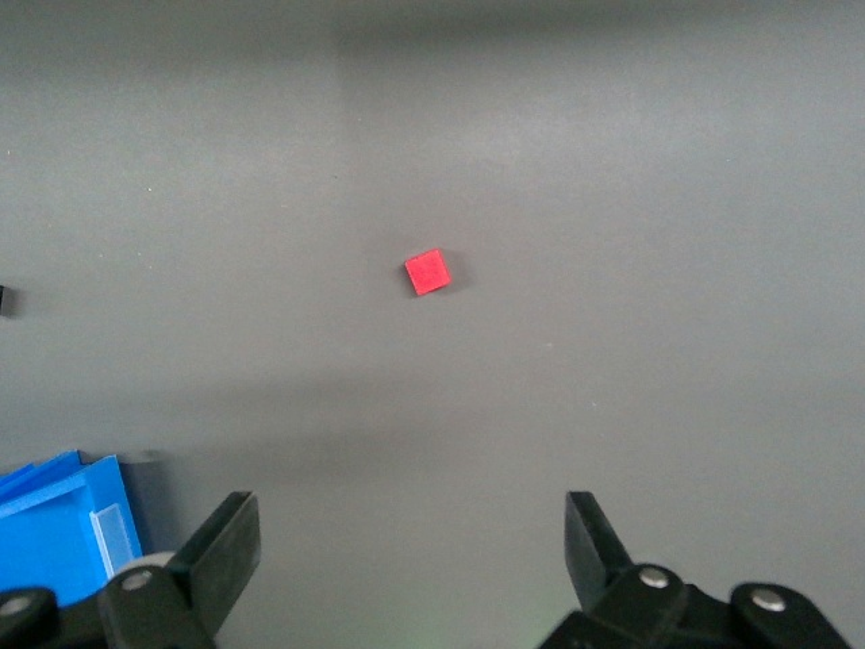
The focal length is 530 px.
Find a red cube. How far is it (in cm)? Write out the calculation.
Position in the image: (427, 269)
Edges: (421, 254), (434, 288)
Apparent size = √((434 - 421)² + (288 - 254)²) = 36 px
Real size ≈ 3.8 cm
Distance from the camera = focal length × real size / apparent size = 530 × 3.8 / 36 = 55.9 cm
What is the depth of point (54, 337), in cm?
58.1
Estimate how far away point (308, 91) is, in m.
0.526
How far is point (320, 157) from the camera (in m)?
0.539
